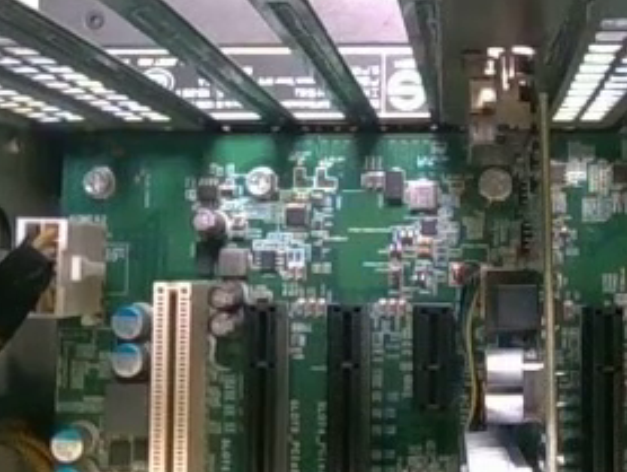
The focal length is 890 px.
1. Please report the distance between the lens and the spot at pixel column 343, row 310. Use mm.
Approximately 218 millimeters
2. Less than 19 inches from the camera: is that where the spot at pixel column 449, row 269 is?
Yes
